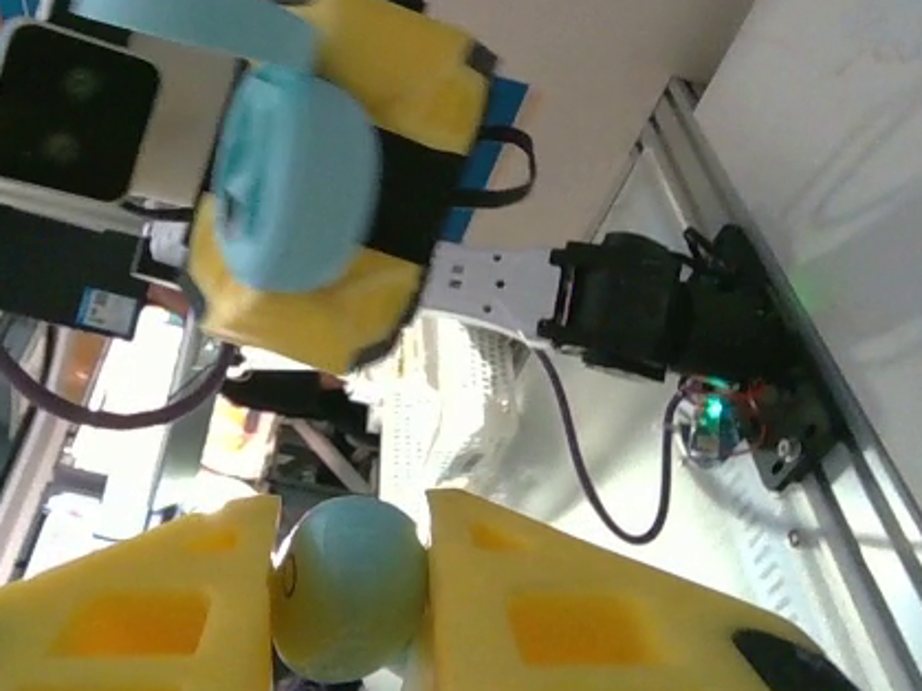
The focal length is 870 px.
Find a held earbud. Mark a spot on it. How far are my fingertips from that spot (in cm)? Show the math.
Where the fingertips would meet: at (355, 531), depth ≈ 9.4 cm
Held earbud: at (348, 588), depth ≈ 7.8 cm
Ahead = object depth - fingertip depth = 7.8 - 9.4 = -1.6 cm
Right of the fingertips ≈ -0.1 cm
Down from the fingertips ≈ 0.0 cm
Straight-line distance = √(ahead² + right² + down²) = √((-1.6)² + (-0.1)² + 0.0²) = 1.6 cm
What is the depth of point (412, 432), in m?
1.088
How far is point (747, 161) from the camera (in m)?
0.655
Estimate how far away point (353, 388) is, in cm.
152.0
